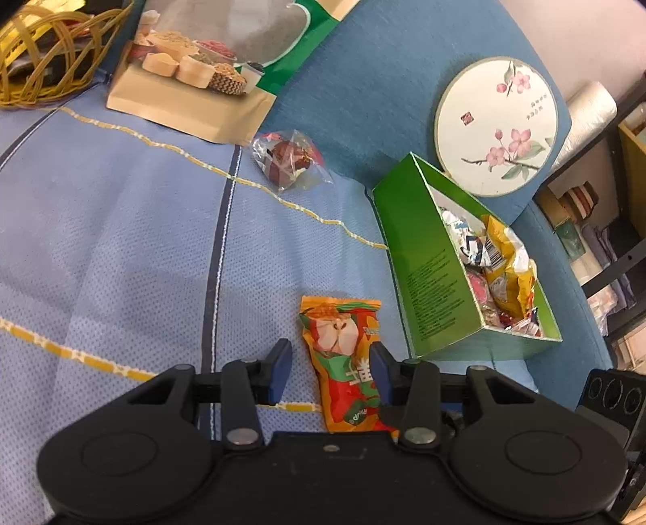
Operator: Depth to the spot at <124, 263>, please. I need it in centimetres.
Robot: ~12.5 cm
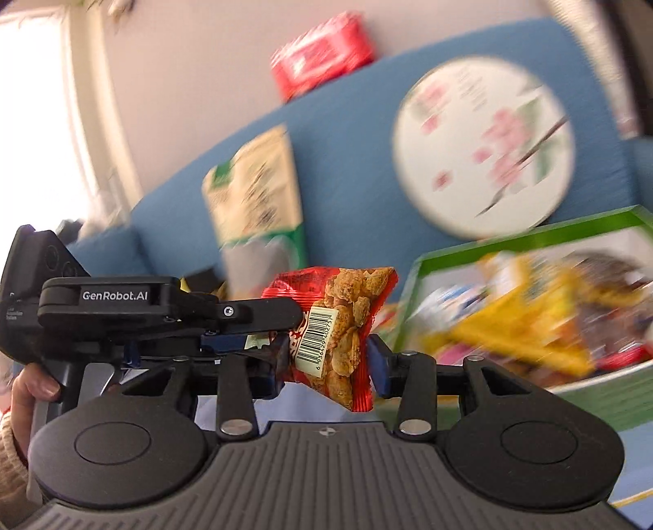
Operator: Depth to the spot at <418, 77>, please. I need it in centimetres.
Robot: ~32.1 cm
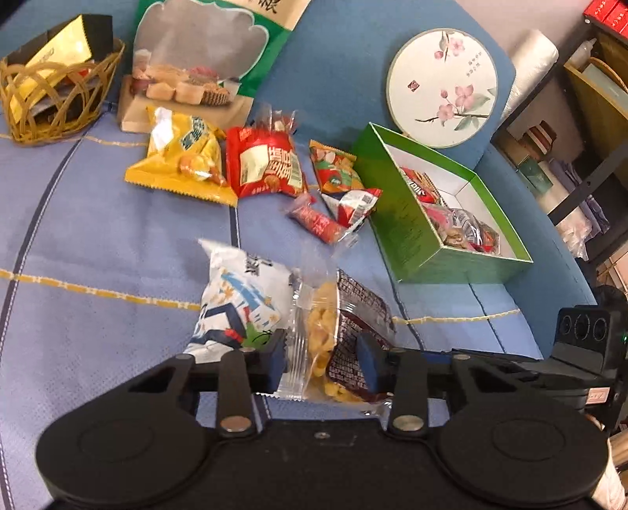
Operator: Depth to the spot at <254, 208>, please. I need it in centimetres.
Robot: ~25.2 cm
